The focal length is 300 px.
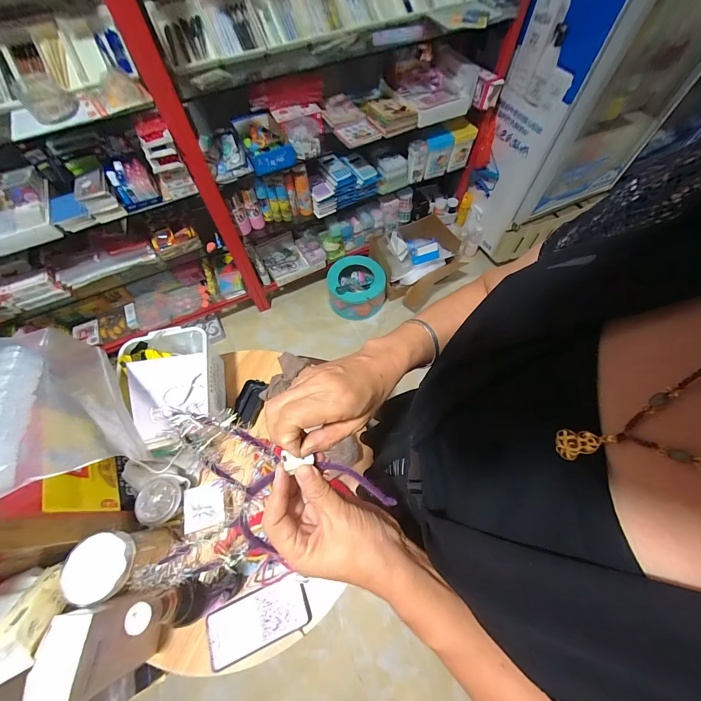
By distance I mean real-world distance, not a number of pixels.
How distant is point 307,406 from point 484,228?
171.3 cm

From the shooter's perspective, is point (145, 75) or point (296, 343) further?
point (296, 343)

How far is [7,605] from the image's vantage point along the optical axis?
0.40m

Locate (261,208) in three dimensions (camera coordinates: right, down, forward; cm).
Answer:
(-35.1, -55.9, 119.4)

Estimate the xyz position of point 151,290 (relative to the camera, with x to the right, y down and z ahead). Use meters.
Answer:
(-0.933, -0.282, 1.426)

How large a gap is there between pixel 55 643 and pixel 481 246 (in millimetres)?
1923

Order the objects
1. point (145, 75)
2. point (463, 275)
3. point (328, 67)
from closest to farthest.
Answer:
point (145, 75)
point (328, 67)
point (463, 275)

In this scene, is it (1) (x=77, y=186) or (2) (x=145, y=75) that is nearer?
(2) (x=145, y=75)

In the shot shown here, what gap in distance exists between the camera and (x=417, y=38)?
1.04 meters

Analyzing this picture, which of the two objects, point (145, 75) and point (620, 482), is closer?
point (620, 482)

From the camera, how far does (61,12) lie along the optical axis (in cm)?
80.7

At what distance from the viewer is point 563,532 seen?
171mm

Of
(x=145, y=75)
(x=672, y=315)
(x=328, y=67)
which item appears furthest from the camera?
(x=328, y=67)

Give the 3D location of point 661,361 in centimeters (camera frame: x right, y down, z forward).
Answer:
(15.3, 0.6, 15.0)

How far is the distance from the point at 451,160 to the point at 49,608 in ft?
5.82

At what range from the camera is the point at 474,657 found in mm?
229

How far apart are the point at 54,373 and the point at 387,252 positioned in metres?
1.38

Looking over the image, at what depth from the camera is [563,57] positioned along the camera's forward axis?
40.79 inches

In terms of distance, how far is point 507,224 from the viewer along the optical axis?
5.092ft

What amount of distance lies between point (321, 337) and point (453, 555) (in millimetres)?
1373

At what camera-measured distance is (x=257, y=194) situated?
45.01 inches

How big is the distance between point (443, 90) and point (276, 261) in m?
0.99

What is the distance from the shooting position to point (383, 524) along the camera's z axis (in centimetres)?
25.5
